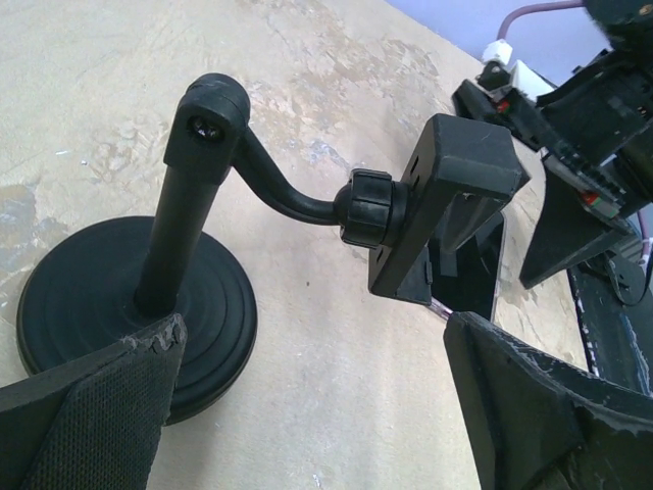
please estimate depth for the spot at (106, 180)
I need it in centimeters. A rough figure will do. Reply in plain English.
I'd estimate 27 centimeters.

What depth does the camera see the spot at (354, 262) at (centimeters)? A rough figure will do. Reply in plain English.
Roughly 32 centimeters from the viewpoint.

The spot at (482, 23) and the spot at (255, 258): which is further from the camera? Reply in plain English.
Farther: the spot at (482, 23)

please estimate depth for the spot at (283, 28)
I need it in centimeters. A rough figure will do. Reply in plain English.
Looks like 44 centimeters.

